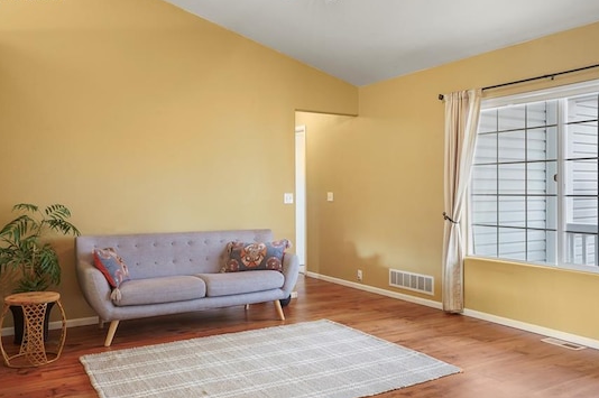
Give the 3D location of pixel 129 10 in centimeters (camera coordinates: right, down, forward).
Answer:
(-171, -190, 473)

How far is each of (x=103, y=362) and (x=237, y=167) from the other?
263 centimetres

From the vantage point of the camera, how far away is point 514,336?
422 cm

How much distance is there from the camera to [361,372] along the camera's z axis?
10.8 feet

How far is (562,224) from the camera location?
4280 millimetres

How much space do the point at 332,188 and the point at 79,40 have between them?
12.2 ft

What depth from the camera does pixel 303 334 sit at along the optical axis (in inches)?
165

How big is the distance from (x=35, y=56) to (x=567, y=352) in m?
5.19

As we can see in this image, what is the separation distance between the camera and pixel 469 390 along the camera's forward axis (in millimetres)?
3053

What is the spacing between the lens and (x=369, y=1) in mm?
4296

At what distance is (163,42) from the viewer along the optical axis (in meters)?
4.93

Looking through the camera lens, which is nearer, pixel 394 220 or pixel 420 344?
pixel 420 344

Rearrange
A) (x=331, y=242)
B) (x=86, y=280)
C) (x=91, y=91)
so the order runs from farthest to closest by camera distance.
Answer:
(x=331, y=242), (x=91, y=91), (x=86, y=280)

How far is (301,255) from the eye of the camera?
7664 millimetres

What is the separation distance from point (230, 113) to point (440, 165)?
2.39m

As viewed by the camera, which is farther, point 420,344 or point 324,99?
point 324,99

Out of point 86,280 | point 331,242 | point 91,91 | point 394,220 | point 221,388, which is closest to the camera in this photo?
point 221,388

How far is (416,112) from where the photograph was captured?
5.51 metres

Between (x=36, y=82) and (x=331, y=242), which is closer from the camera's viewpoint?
(x=36, y=82)

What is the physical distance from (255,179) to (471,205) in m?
2.38

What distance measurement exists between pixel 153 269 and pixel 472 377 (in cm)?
295

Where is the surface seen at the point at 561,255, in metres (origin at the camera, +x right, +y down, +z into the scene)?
(2.29, 0.49, 4.28)

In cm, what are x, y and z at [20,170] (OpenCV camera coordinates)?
(-253, -25, 423)
